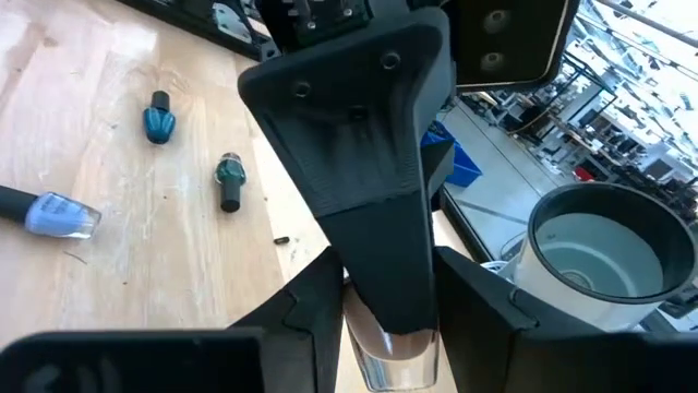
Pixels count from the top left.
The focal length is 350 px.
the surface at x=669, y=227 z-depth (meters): 0.268
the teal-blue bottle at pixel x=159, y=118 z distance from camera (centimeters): 30.2
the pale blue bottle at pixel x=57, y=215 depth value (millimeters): 197
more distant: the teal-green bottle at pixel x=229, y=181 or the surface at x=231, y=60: surface at x=231, y=60
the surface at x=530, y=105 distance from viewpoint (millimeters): 4949
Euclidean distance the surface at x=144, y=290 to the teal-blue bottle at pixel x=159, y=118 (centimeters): 16.0
